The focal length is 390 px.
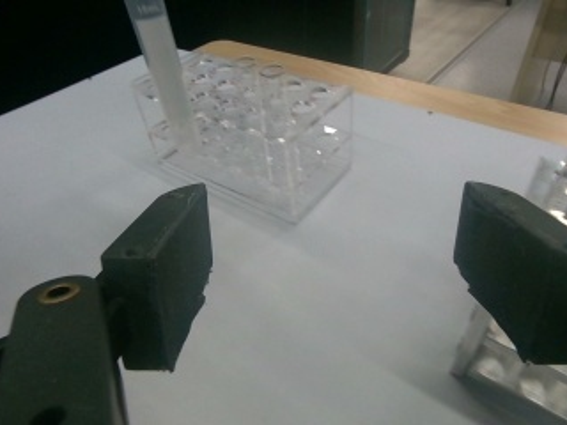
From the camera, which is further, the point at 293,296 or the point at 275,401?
the point at 293,296

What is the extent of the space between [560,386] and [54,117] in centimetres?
49.6

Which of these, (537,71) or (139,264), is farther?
(537,71)

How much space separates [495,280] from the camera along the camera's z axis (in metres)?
0.08

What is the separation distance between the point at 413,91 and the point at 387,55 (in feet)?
4.84

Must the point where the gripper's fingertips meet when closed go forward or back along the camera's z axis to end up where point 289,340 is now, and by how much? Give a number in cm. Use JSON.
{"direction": "forward", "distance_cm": 10.2}

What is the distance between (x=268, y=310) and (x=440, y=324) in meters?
0.10

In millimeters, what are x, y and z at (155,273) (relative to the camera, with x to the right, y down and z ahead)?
(-23, 11, 71)

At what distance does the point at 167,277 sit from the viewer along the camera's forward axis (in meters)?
0.08

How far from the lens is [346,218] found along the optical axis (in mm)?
281

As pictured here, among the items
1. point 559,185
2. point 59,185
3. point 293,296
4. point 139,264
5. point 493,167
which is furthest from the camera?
point 59,185

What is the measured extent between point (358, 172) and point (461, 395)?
185 millimetres

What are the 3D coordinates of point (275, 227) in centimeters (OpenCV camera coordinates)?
(-0.5, 1.1, 28.0)

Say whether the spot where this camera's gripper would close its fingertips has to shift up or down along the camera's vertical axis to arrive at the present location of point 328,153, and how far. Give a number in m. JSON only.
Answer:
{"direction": "up", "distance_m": 0.051}

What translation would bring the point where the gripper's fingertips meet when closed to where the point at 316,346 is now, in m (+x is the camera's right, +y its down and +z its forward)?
(0.003, 0.067, 0.099)

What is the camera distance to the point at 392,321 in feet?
0.71

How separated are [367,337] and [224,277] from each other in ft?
0.32

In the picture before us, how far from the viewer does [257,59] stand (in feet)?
1.84

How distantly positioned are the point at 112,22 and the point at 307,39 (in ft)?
2.41

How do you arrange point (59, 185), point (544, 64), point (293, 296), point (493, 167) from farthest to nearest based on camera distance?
point (544, 64) > point (59, 185) > point (493, 167) > point (293, 296)

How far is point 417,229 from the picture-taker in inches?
10.50

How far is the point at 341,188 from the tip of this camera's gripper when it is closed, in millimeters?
198

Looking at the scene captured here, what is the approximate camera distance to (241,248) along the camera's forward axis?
0.27 metres

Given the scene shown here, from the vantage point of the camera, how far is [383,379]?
19.3cm

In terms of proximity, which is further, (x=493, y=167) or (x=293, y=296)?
(x=493, y=167)

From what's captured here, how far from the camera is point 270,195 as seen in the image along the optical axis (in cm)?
28.8

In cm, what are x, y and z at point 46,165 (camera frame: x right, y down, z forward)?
(-21.5, -4.3, 36.3)
